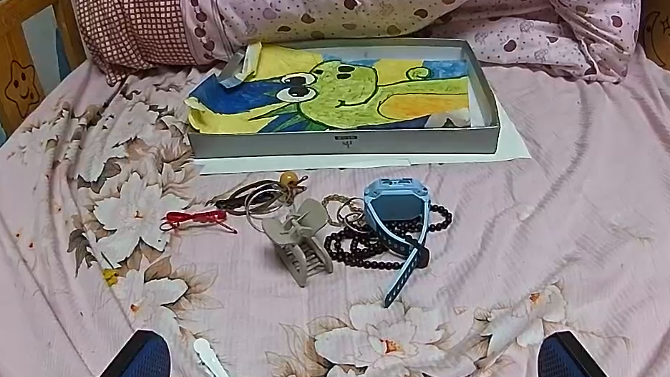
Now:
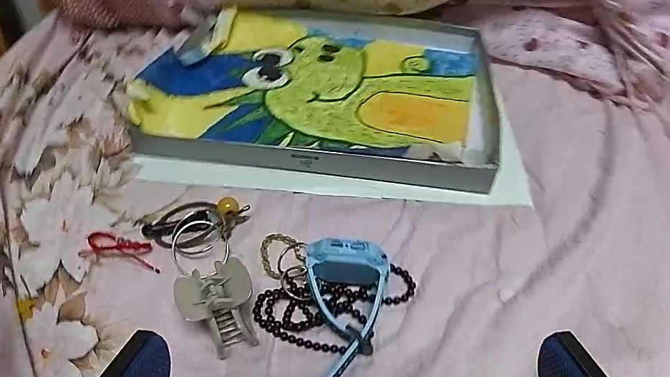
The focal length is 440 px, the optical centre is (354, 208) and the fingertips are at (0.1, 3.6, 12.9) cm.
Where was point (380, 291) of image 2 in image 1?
[426, 219]
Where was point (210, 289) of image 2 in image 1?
[291, 223]
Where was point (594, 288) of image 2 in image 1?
[593, 204]
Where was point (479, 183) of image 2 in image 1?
[486, 145]
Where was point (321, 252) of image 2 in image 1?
[376, 189]
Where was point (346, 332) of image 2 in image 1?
[405, 247]
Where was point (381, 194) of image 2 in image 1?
[410, 162]
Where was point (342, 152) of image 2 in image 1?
[376, 129]
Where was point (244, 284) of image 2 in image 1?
[319, 220]
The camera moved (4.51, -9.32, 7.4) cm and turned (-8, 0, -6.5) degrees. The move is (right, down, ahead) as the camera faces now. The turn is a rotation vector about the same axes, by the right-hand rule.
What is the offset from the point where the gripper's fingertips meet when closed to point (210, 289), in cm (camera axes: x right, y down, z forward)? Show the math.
Match in image 1: (291, 223)
Lens distortion: small
With the camera's turn undone = (291, 223) rotated by (8, 0, 6.5) degrees = (293, 154)
Shift in y = 154 - 289 = -135 px
Pixels from centre = 154 - 208 = -54 px
Depth = (focal length * move down - pixels from centre * move ahead) / shift = (440 * (-9.32) - (-54) * 7.4) / (-135) = (-4100.8 - (-399.6)) / (-135) = -3701.2 / (-135) = 27.4 cm
Right of the camera: about -9.4 cm
Down from the camera: about 5.3 cm
Offset = (right, down, depth) - fingertips = (-9.4, 5.3, 27.4) - (0.1, 3.6, 12.9) = (-9.5, 1.7, 14.5) cm
Would the fingertips close on that exact spot? no
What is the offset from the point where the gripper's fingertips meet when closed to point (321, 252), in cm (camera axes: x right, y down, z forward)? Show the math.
Match in image 1: (376, 189)
Lens distortion: small
With the camera's turn undone = (376, 189) rotated by (8, 0, 6.5) degrees = (382, 129)
Shift in y = 129 - 252 = -123 px
Pixels from centre = 129 - 208 = -79 px
Depth = (focal length * move down - pixels from centre * move ahead) / shift = (440 * (-9.32) - (-79) * 7.4) / (-123) = (-4100.8 - (-584.6)) / (-123) = -3516.2 / (-123) = 28.6 cm
Right of the camera = (x - centre x) * depth / focal length = (321 - 354) * 28.6 / 440 = -2.1 cm
Down from the camera = (y - centre y) * depth / focal length = (252 - 208) * 28.6 / 440 = 2.9 cm
Offset = (right, down, depth) - fingertips = (-2.1, 2.9, 28.6) - (0.1, 3.6, 12.9) = (-2.2, -0.7, 15.7) cm
Would the fingertips close on that exact spot? no
